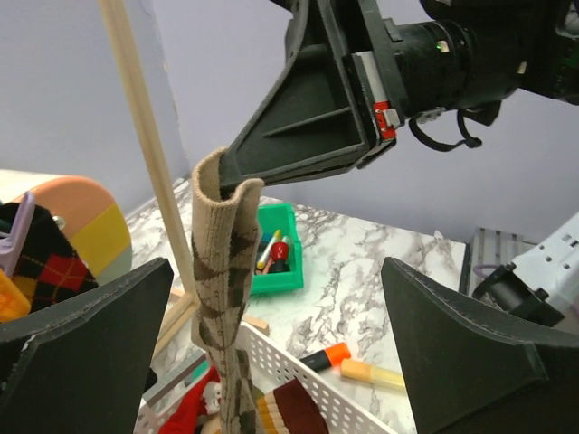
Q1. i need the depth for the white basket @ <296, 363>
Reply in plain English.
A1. About 414 mm.

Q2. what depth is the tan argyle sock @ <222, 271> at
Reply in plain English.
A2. I'd estimate 166 mm.

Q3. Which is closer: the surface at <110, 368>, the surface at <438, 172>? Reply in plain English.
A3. The surface at <110, 368>.

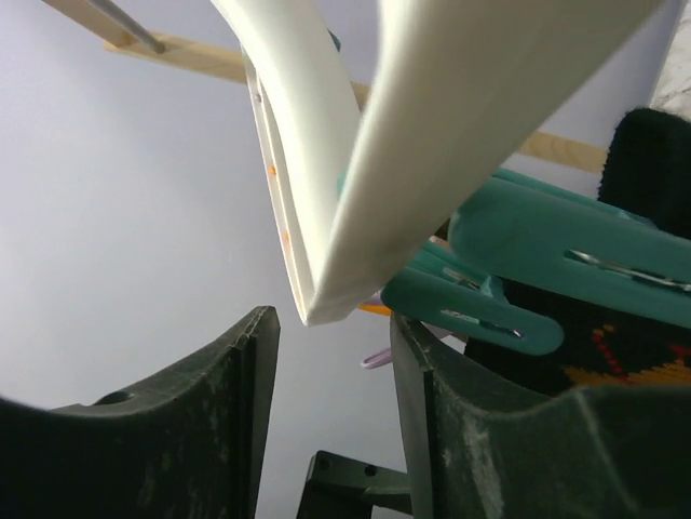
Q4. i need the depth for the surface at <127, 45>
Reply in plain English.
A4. About 352 mm.

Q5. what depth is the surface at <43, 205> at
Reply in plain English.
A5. I'd estimate 612 mm.

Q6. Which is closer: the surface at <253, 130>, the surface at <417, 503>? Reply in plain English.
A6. The surface at <417, 503>.

